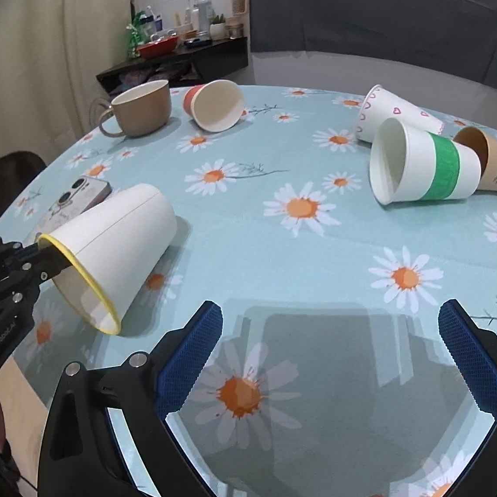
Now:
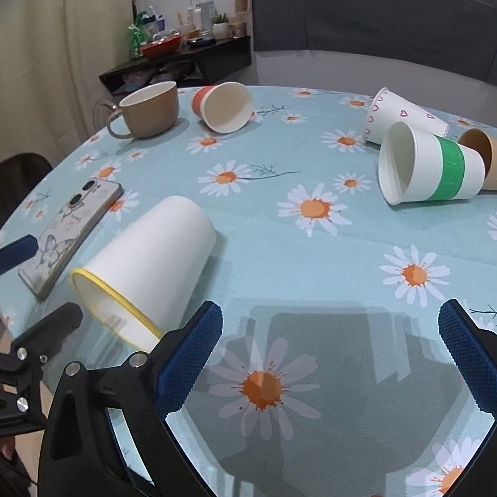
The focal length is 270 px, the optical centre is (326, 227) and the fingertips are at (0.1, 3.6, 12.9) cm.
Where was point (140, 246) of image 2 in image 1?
[116, 241]
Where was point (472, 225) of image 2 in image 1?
[467, 226]
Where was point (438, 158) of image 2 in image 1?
[431, 156]
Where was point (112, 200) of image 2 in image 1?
[100, 198]
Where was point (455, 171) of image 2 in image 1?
[449, 169]
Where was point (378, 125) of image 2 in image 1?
[369, 122]
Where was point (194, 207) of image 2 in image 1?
[162, 198]
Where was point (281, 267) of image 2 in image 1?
[266, 268]
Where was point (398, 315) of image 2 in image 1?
[401, 316]
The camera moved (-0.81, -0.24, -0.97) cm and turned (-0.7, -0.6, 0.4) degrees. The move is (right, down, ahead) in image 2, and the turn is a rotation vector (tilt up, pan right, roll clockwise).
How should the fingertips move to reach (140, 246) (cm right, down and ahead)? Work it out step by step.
Match in image 1: (116, 241)
Lens distortion: too large to triangulate
Depth by eye ≈ 11.9 cm
Right of the camera ≈ -10.0 cm
Down from the camera ≈ 1.0 cm
Offset = (right, down, depth) - fingertips = (-10.0, 1.0, 11.9) - (0.1, 3.6, 12.9) = (-10.1, -2.6, -1.0) cm
Between the fingers? no
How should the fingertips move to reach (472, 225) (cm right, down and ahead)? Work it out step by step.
Match in image 1: (467, 226)
Lens distortion: too large to triangulate
Depth by eye ≈ 23.5 cm
Right of the camera ≈ 14.1 cm
Down from the camera ≈ -0.2 cm
Offset = (right, down, depth) - fingertips = (14.1, -0.2, 23.5) - (0.1, 3.6, 12.9) = (14.0, -3.8, 10.6) cm
Between the fingers? no
